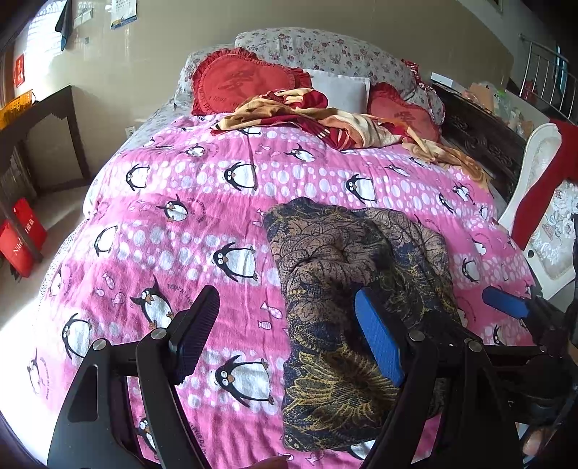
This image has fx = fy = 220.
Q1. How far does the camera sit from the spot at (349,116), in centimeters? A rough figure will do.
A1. Somewhere near 42cm.

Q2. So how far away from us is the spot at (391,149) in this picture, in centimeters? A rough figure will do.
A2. It's roughly 45cm from the lens.

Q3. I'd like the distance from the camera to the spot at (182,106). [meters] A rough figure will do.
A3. Roughly 0.75m from the viewpoint.

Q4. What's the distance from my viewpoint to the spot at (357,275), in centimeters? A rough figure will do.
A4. Estimated at 21cm.

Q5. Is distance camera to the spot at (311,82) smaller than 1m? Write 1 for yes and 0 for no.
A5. 1

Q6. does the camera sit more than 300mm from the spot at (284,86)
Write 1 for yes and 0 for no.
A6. 1

